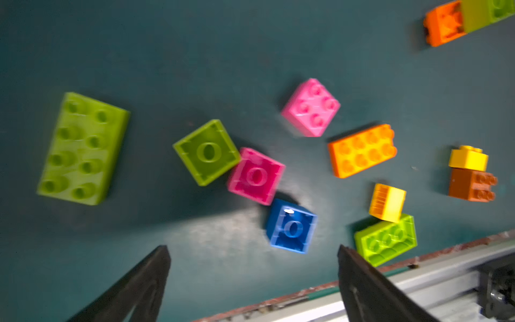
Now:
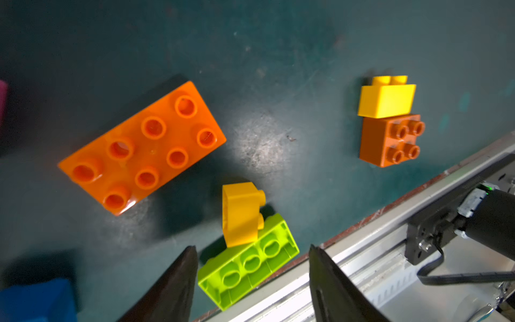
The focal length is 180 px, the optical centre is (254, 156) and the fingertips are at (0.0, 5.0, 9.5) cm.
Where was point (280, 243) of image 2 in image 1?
[404, 233]
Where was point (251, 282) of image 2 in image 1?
[384, 255]
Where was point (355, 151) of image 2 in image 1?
[445, 190]
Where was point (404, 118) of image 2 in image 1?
[482, 172]
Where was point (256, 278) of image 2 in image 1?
[388, 254]
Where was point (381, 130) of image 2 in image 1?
[468, 176]
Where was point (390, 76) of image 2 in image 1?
[471, 146]
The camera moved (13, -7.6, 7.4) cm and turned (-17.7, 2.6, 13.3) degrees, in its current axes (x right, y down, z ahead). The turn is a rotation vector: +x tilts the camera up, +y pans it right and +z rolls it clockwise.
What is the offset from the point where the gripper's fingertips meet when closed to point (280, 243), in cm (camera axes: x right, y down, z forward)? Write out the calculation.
Same point in image 1: (404, 233)
Lens distortion: small
Without the rotation = (404, 233) rotated by (17.7, -2.6, -13.3) degrees = (390, 140)
Parallax in x = 390 - 280 = 110 px
Pixels from centre = 390 - 254 = 136 px
Depth = (focal length * move right - pixels from centre * move ahead) / parallax = (180 * 13 - 136 * 7.4) / 110 = (2340 - 1006.4) / 110 = 1333.6 / 110 = 12.1 cm
Right of the camera ≈ 1.7 cm
Down from the camera ≈ 5.5 cm
Offset = (right, down, depth) - fingertips = (1.7, 5.5, 12.1) - (0.0, 5.0, 9.5) = (1.7, 0.5, 2.6) cm
If I closed now, would that point be between the fingertips? no
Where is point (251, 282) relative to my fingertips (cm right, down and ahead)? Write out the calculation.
Same point in image 1: (384, 255)
Lens distortion: small
Without the rotation = (384, 255) rotated by (17.7, -2.6, -13.3) degrees = (373, 163)
Parallax in x = 373 - 251 = 122 px
Pixels from centre = 373 - 254 = 119 px
Depth = (focal length * move right - pixels from centre * move ahead) / parallax = (180 * 13 - 119 * 7.4) / 122 = (2340 - 880.6) / 122 = 1459.4 / 122 = 12.0 cm
Right of the camera ≈ -0.2 cm
Down from the camera ≈ 7.9 cm
Offset = (right, down, depth) - fingertips = (-0.2, 7.9, 12.0) - (0.0, 5.0, 9.5) = (-0.2, 2.9, 2.5) cm
If I closed now, would that point be between the fingertips? no
